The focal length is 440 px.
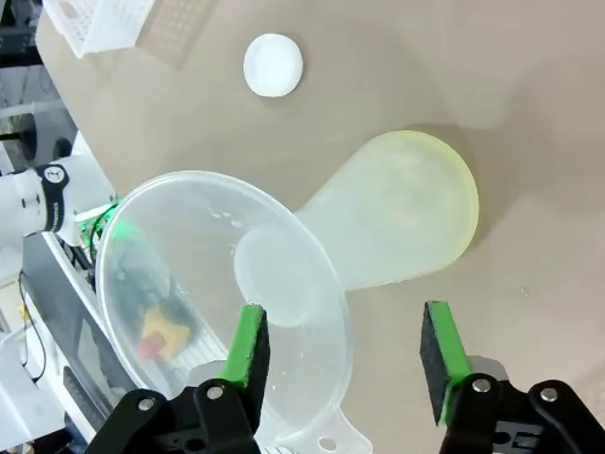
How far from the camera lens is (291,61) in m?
0.337

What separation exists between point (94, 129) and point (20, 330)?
938 millimetres

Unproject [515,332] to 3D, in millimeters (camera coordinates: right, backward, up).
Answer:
(156, -293, -80)

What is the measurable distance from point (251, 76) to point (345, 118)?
0.096 meters

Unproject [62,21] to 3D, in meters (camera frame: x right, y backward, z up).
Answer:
(-0.279, -0.415, 0.232)

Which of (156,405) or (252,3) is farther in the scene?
(252,3)

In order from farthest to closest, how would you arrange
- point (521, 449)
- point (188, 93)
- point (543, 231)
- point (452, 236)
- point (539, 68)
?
point (188, 93) > point (452, 236) > point (543, 231) > point (539, 68) > point (521, 449)

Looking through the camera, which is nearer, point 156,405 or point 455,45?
point 156,405

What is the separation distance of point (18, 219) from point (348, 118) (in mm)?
583

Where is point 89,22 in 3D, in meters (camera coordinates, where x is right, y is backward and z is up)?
(-0.255, -0.440, 0.238)

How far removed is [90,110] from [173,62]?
0.191 m

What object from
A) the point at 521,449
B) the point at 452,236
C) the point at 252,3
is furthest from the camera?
the point at 252,3

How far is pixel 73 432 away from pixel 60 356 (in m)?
0.445

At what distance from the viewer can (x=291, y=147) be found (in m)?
0.366

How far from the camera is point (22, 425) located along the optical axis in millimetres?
896

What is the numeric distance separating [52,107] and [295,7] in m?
2.557

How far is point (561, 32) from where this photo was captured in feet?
0.741

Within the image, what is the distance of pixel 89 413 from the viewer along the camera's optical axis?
1.066m

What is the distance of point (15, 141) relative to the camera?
275.8cm

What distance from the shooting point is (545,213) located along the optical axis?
26.3cm

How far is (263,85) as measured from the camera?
0.359 m

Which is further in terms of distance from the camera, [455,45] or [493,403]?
[455,45]

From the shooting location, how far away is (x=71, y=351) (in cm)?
100.1
